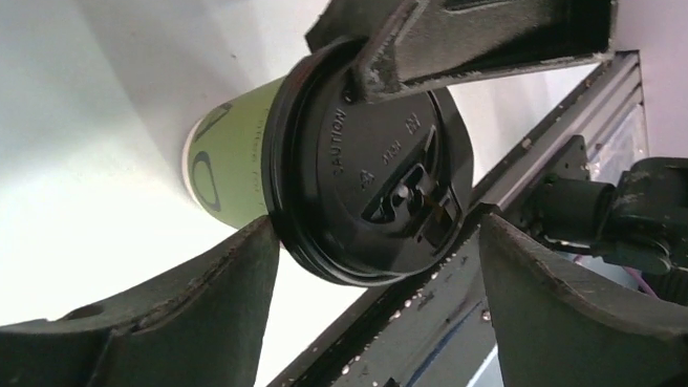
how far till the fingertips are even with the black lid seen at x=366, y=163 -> Something like 1.1 centimetres.
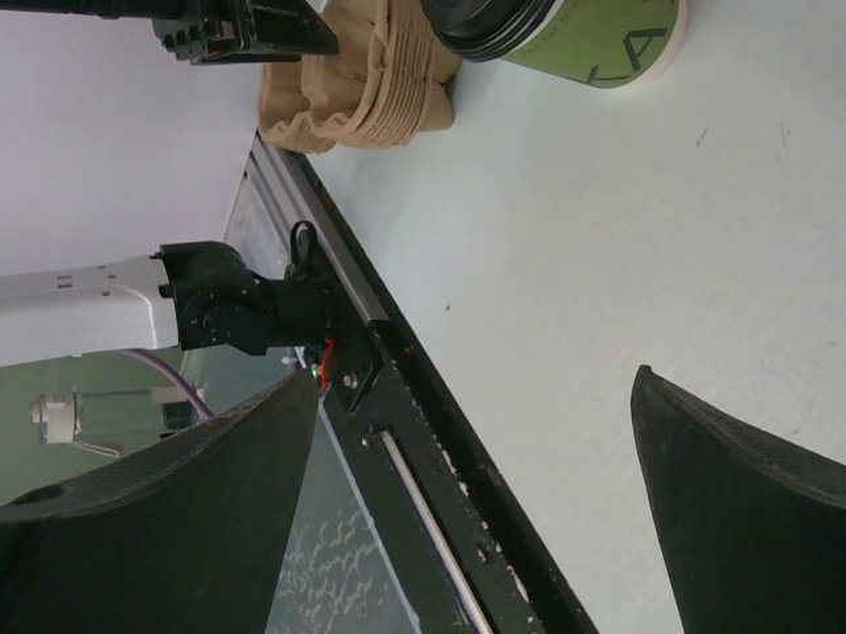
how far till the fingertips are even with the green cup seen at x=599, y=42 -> Something like 17.5 centimetres.
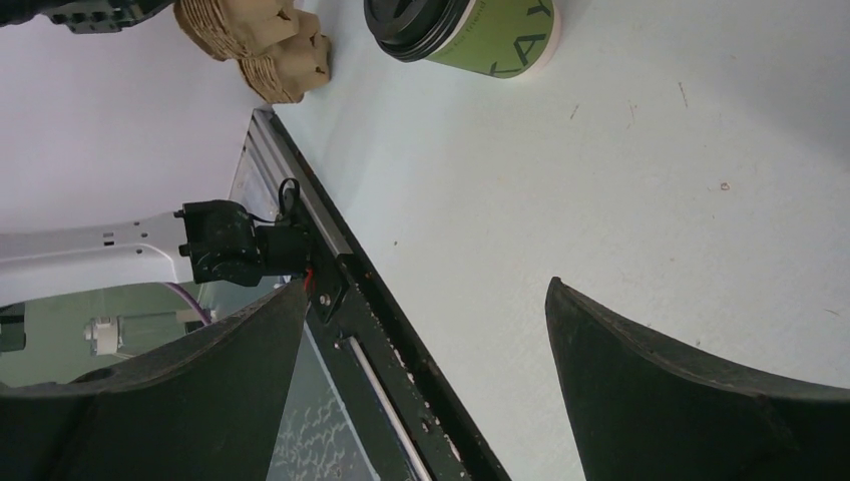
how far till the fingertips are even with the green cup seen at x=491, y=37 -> Something like 17.5 centimetres.
